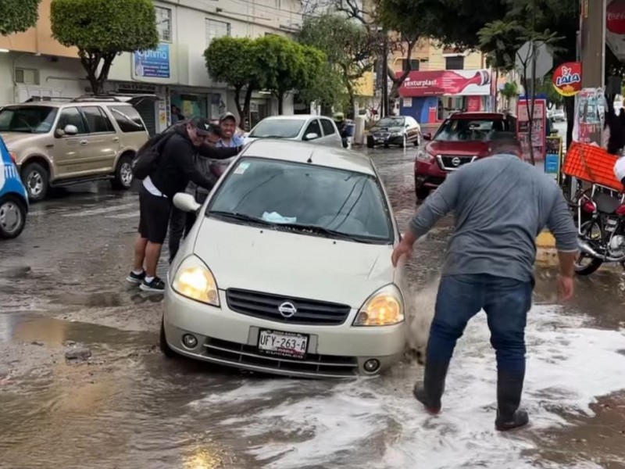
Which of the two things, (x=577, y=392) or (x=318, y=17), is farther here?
(x=318, y=17)

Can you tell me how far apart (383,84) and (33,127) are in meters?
27.6

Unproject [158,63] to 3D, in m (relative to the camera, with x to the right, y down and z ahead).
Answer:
(-5.57, -6.19, 27.34)

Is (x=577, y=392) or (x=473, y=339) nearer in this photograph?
(x=577, y=392)

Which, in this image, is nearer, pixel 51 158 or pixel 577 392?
pixel 577 392

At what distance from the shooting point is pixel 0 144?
9.52m

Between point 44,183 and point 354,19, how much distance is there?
28.5 m

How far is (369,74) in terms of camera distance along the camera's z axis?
46.8 meters

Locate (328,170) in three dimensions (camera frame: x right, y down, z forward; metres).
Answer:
(0.14, -0.54, 6.44)

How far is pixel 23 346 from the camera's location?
5879mm

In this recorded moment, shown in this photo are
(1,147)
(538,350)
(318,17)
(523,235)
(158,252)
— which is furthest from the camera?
(318,17)

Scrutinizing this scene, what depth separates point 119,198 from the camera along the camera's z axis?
1570 cm

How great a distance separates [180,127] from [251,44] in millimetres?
21742

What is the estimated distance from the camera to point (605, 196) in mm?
8648

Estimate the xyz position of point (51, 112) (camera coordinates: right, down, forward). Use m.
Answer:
(-5.26, -2.44, 15.16)

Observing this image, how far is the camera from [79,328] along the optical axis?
21.0 ft

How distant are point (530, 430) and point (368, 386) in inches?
42.4

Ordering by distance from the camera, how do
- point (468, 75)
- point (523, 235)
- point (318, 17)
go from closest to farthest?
point (523, 235) < point (318, 17) < point (468, 75)

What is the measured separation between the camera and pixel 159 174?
7.23 m

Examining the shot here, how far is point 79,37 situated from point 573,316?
694 inches

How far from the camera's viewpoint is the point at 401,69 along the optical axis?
71.3 metres

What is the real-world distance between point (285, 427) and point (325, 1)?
37532 mm

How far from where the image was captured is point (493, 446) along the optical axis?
4.25m
